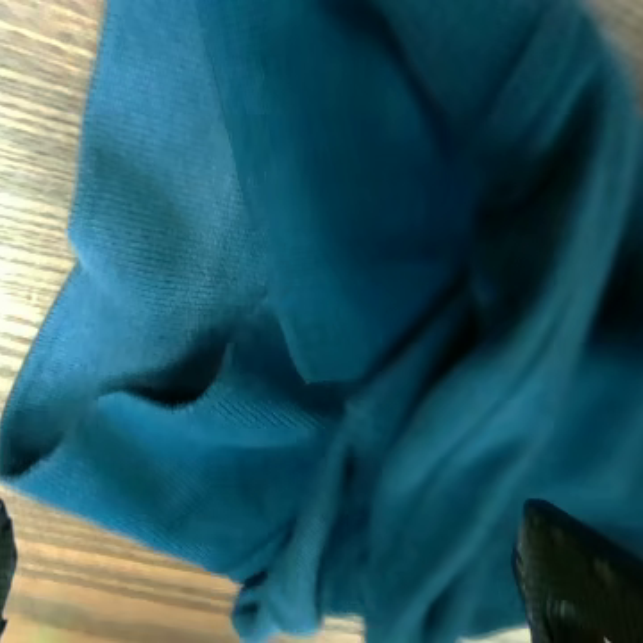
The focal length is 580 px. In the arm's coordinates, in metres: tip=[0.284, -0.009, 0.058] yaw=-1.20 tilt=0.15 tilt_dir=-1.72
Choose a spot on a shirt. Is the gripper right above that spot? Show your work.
Shirt: at (413, 306)
Going straight down, the gripper lands at: (233, 326)
Gap right in the picture: about 0.047 m
Gap up in the picture: about 0.004 m
Picture right, in the arm's axes = (cos(yaw), sin(yaw)) = (cos(-1.20), sin(-1.20)) = (0.362, -0.932)
Picture up, in the arm's axes = (-sin(yaw), cos(yaw)) = (0.932, 0.362)
Move = gap right * picture right + gap up * picture up = 0.047 * (0.362, -0.932) + 0.004 * (0.932, 0.362) = (0.021, -0.042) m
Target = tip + move = (0.284, -0.009) + (0.021, -0.042) = (0.305, -0.051) m
Length of the move = sqrt(0.021^2 + (-0.042)^2) = 0.047 m
Lined up (within 0.02 m)? 0.047 >= 0.02, so no
